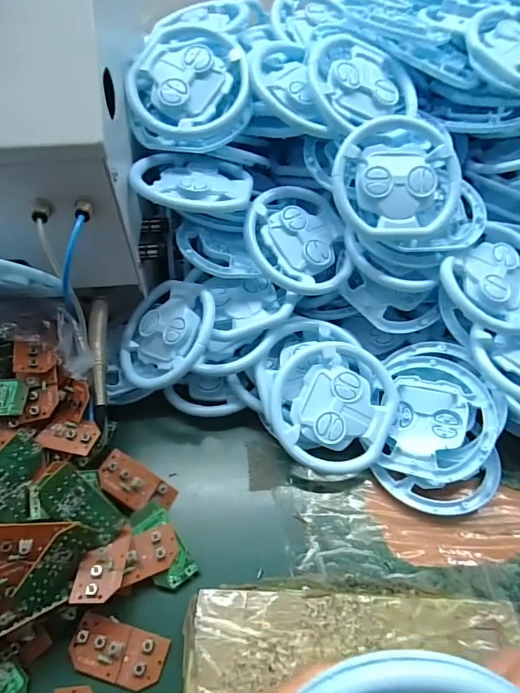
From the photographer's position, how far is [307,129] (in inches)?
13.87

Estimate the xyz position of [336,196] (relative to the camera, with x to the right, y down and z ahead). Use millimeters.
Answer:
(62, -122, 343)

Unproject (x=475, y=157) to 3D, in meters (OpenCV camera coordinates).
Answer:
(0.225, -0.198, 0.439)

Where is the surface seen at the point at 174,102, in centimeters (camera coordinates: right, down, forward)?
(-7.1, -20.1, 34.8)

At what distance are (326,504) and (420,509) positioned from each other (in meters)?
0.072

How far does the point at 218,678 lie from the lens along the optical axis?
24.3 cm

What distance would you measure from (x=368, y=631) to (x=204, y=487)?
15.1cm

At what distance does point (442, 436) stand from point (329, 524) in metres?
0.115

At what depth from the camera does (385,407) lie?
13.51 inches

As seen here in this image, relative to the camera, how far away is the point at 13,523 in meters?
0.273

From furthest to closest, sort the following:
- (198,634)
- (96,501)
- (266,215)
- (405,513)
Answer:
(266,215) > (405,513) > (96,501) > (198,634)

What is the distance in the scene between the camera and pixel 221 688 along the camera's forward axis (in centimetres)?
24.0

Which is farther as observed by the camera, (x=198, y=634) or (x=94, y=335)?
(x=94, y=335)

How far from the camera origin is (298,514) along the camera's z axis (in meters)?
0.326

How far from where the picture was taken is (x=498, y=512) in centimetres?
33.2

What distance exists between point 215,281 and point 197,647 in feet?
0.888

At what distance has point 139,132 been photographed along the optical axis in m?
0.371

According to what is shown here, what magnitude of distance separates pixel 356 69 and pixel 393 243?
0.503 ft

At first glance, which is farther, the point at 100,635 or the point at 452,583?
the point at 452,583

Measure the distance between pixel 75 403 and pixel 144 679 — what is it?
7.37 inches

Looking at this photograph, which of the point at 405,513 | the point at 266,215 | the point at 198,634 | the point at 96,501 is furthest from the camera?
the point at 266,215

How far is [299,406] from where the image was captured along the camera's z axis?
0.343 meters

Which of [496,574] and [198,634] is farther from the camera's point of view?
[496,574]
